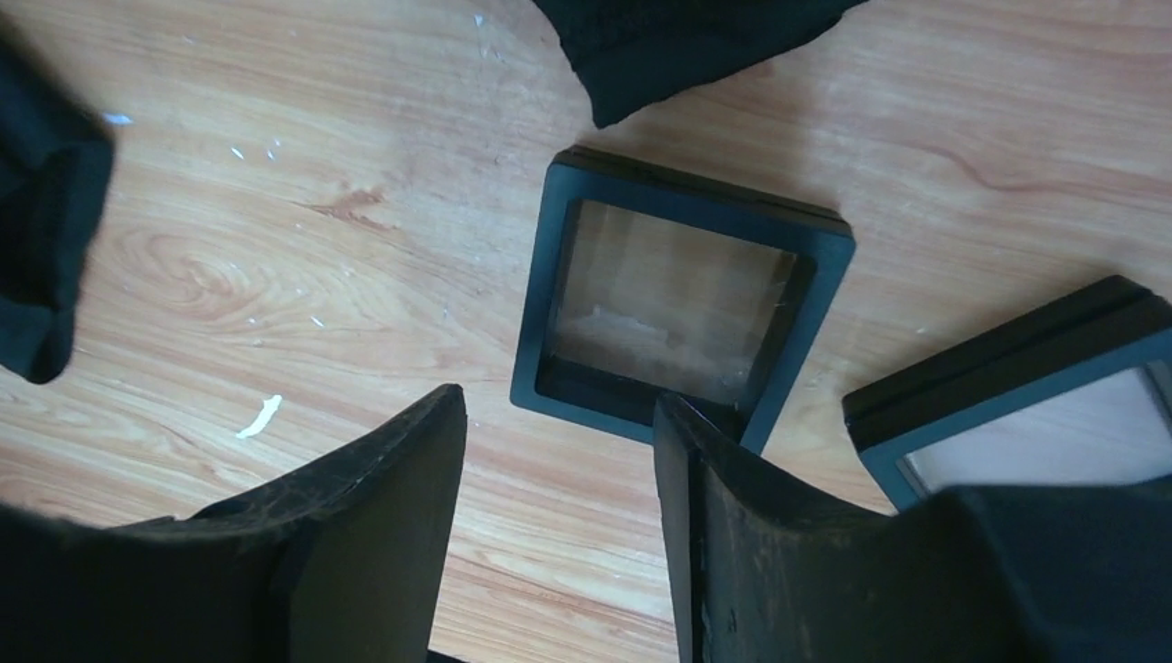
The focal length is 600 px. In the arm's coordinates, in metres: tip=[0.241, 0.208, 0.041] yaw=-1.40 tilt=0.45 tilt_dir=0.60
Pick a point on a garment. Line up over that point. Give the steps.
Garment: at (54, 144)
Where the gripper would land: (579, 346)
Offset right in the picture ≈ -0.144 m
Offset up in the picture ≈ 0.057 m
Picture right, in the arm's axes = (cos(yaw), sin(yaw)) = (cos(-1.40), sin(-1.40)) = (0.170, -0.985)
Picture up, in the arm's axes = (-sin(yaw), cos(yaw)) = (0.985, 0.170)
Move = offset right * picture right + offset up * picture up = -0.144 * (0.170, -0.985) + 0.057 * (0.985, 0.170) = (0.032, 0.152) m
Goal = tip + move = (0.241, 0.208) + (0.032, 0.152) = (0.273, 0.360) m
Length of the move = sqrt(0.032^2 + 0.152^2) = 0.155 m
Already lined up (within 0.02 m)? 0.155 >= 0.02, so no
